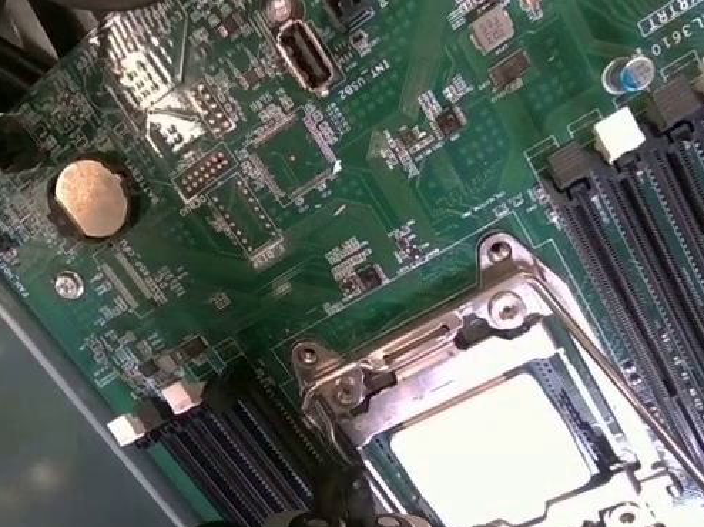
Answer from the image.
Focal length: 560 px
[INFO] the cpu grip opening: 4.2 cm
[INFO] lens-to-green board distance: 13.7 cm
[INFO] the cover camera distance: 13.9 cm
